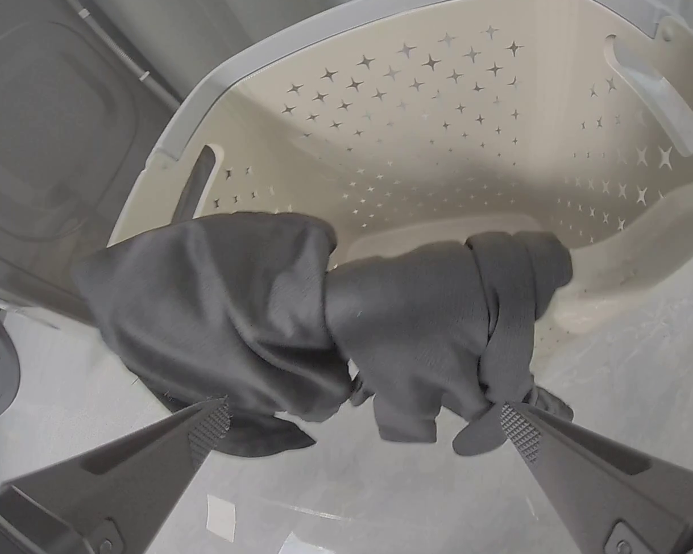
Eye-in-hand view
Find the depth of the surface at (85, 290). Tell me briefly.
Answer: I'd say 0.121 meters.
i need the depth for the surface at (284, 513)
Tell me briefly.
Answer: 0.386 meters from the camera.
quick q: the surface at (577, 104) under 0.1 meters from the cam? (Y/N)
Answer: N.
Looking at this photo, would you say the surface at (609, 355) is nearer to the camera than the surface at (425, 312)? (Y/N)
Answer: N.
The surface at (258, 312) — depth? Tell me briefly.
Answer: That's 0.123 meters.
Measure the surface at (577, 104) to the surface at (124, 272), straight line. Tell me briefly.
Answer: Roughly 0.369 meters.
What's the camera's distance to the surface at (124, 272)? Tell me briefly.
Answer: Maybe 0.125 meters.
Estimate the real-world distance between the surface at (258, 312) and the surface at (609, 355). Tell me briefly.
Answer: Roughly 0.425 meters.
